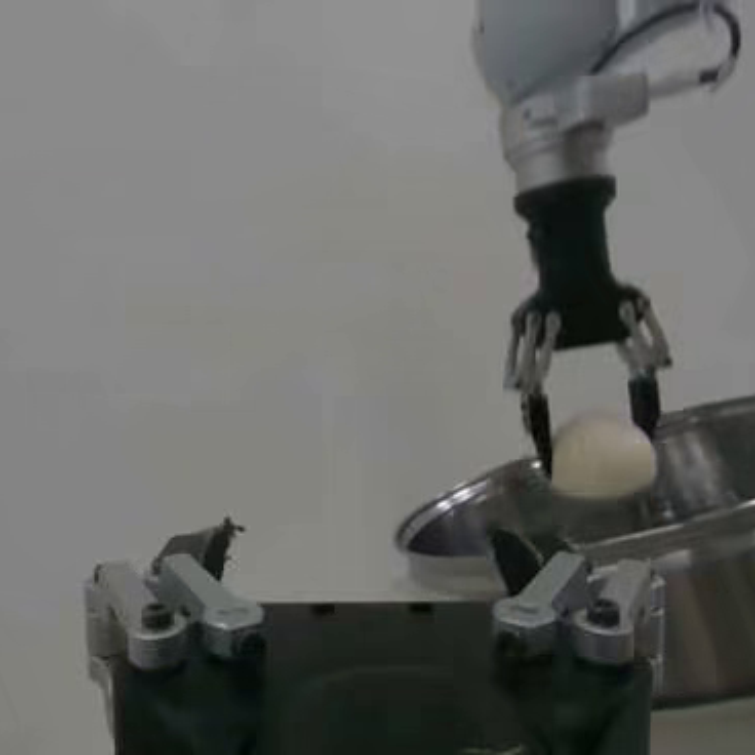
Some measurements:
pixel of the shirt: shirt not visible
